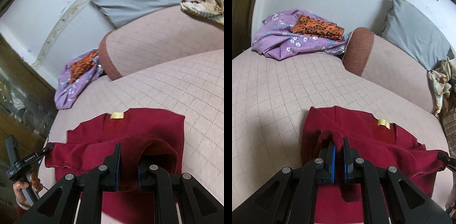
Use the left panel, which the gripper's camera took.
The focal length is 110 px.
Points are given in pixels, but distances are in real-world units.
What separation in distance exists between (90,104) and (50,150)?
300 mm

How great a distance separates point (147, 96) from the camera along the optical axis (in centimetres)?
31.8

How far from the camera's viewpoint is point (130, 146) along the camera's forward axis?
0.305ft

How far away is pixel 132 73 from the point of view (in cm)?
47.3

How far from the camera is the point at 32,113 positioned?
945 mm

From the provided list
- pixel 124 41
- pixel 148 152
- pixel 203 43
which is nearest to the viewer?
pixel 148 152

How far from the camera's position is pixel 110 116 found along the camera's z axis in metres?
0.362

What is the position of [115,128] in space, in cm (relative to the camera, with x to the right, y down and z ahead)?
(1.0, 4.8, 31.3)

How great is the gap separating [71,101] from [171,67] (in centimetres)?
56.3

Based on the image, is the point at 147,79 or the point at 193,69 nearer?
the point at 193,69

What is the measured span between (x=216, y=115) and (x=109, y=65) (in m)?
0.497

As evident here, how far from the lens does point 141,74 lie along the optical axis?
42.0 centimetres

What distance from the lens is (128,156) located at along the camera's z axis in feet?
0.282

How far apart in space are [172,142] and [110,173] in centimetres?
14.2

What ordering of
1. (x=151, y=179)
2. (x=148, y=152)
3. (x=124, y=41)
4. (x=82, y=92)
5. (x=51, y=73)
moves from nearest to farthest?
(x=151, y=179), (x=148, y=152), (x=124, y=41), (x=82, y=92), (x=51, y=73)

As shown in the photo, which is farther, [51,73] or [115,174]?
[51,73]

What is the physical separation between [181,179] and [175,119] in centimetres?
16.1

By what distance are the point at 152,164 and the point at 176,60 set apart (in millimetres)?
424

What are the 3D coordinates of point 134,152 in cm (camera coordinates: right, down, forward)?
(1.8, 3.4, 8.6)

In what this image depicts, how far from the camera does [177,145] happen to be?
16.0cm

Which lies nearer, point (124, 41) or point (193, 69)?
point (193, 69)

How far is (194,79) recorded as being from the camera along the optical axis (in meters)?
0.238

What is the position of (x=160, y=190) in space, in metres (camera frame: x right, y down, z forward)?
(0.027, 0.046, 0.047)
